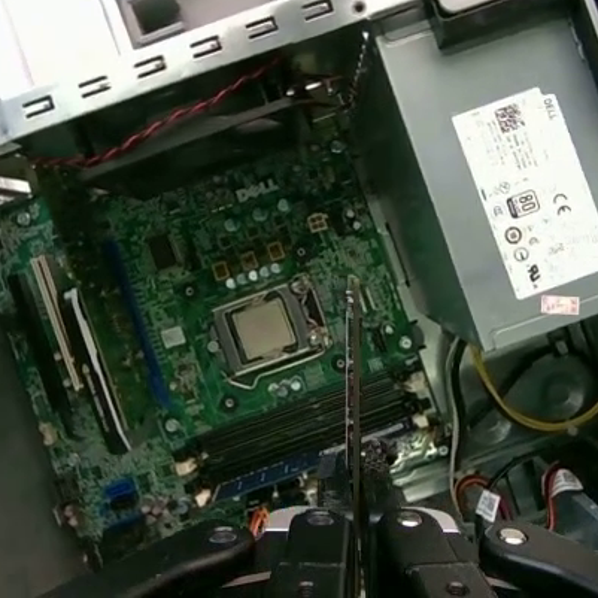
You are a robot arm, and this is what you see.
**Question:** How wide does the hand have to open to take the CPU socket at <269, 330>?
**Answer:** Roughly 7 cm

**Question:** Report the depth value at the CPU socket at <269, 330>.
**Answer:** Roughly 37 cm

